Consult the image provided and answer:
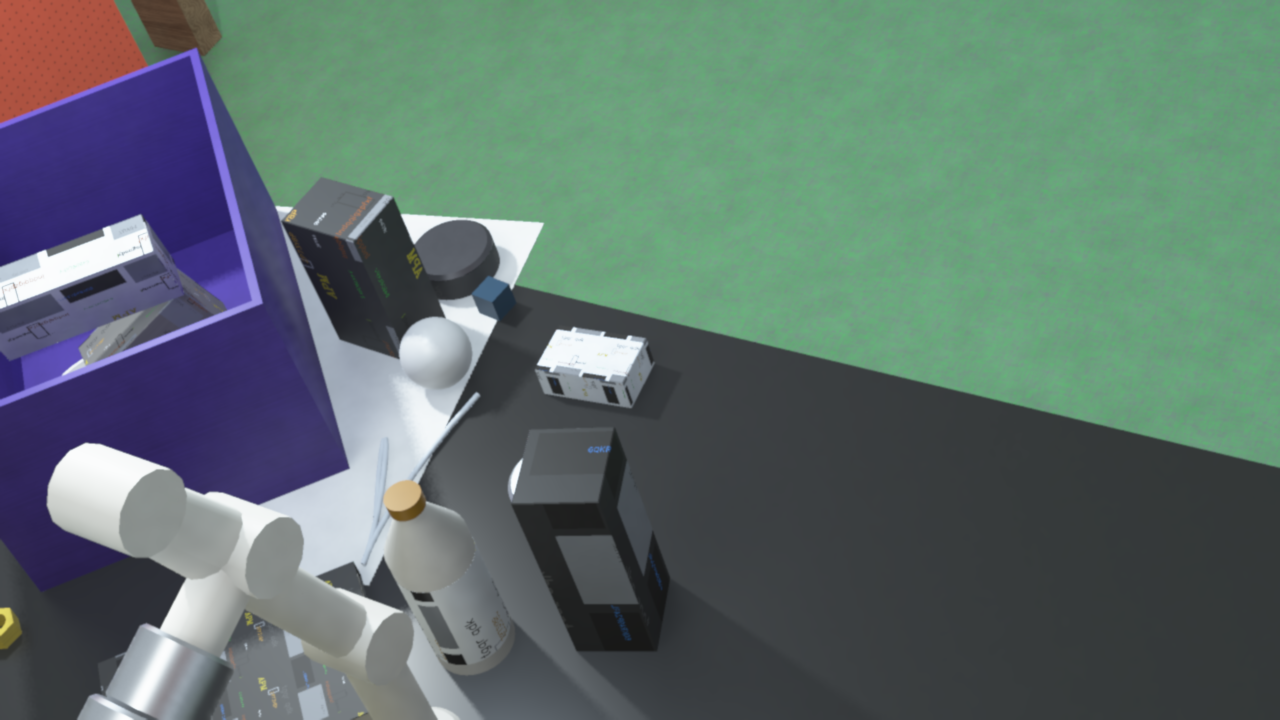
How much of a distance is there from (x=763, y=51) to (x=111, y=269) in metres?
1.919

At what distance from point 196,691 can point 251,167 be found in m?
0.871

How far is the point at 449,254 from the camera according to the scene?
1914 millimetres

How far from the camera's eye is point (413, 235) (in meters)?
2.001

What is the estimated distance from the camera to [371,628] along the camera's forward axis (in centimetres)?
139.4

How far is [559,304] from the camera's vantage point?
6.180ft

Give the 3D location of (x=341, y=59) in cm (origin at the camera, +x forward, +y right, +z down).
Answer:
(372.3, -56.5, -56.9)

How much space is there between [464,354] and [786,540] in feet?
1.210

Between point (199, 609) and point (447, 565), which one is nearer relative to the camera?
point (199, 609)

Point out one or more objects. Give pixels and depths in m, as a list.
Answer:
- ball (435, 353): 1.792 m

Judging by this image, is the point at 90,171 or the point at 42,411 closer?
the point at 42,411

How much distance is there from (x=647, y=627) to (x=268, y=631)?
337 mm

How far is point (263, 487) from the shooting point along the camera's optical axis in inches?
70.13

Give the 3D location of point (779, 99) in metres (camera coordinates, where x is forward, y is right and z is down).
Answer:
(3.346, 0.237, -0.444)

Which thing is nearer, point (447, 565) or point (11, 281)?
point (447, 565)

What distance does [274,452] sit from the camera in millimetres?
1757

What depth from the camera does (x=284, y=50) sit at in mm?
3787

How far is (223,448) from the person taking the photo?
68.34 inches
